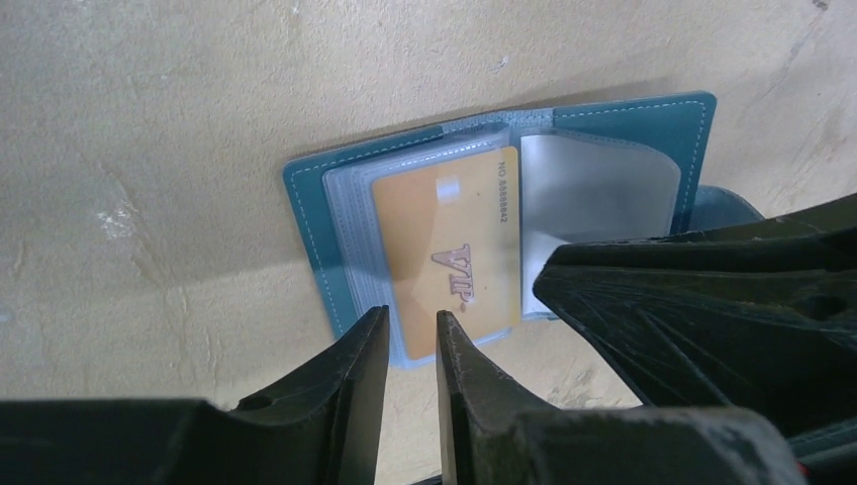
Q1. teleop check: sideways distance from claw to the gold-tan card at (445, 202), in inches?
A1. Right: 0.5 inches.

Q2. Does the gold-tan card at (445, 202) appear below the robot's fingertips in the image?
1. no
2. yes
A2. 1

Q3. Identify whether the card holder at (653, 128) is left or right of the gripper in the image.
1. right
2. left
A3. 1

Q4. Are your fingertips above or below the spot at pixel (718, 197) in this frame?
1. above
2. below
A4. 2

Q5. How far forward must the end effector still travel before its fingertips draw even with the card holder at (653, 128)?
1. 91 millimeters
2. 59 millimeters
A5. 2

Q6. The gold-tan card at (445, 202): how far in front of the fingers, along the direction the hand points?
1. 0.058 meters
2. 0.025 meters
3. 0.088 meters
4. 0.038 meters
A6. 4

